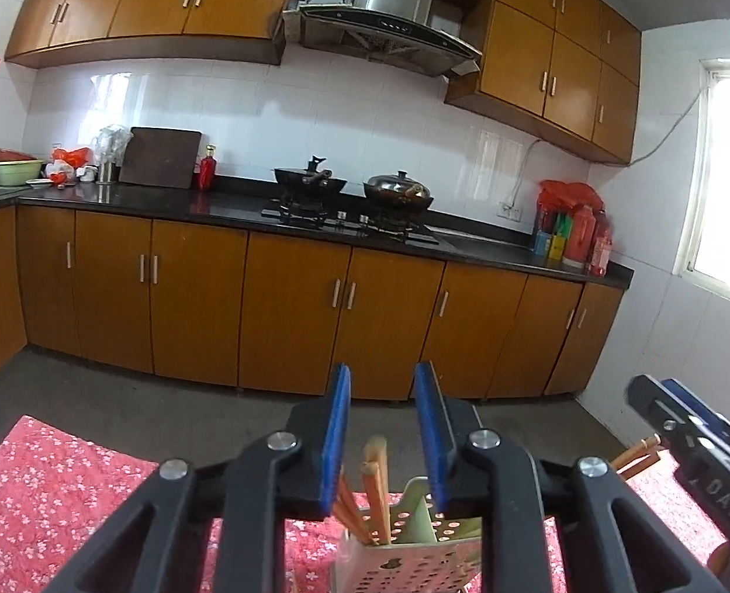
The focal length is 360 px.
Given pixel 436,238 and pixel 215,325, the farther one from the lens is pixel 436,238.
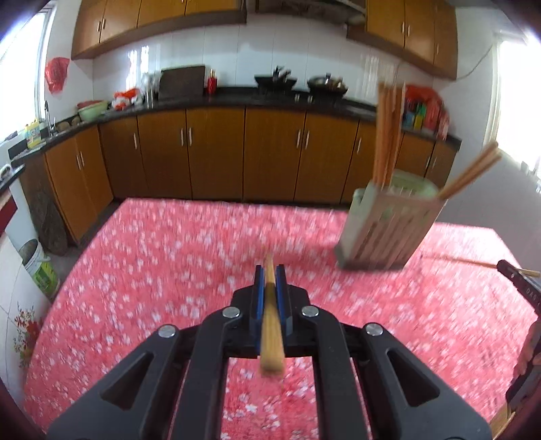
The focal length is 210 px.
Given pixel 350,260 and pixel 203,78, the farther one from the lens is pixel 203,78.
